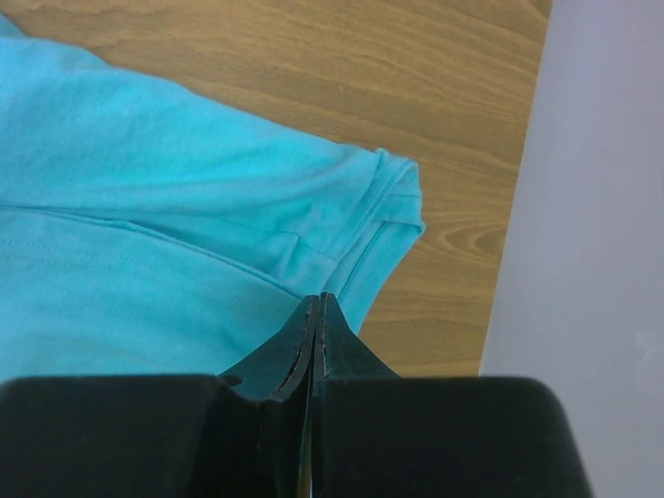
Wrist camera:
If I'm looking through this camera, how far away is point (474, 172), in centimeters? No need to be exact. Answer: 28
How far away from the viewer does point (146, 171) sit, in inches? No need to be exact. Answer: 7
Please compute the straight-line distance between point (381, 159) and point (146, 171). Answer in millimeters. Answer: 115
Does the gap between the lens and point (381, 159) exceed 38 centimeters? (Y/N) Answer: N
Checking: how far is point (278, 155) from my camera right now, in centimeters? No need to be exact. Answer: 20
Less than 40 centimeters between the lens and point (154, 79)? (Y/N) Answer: Y
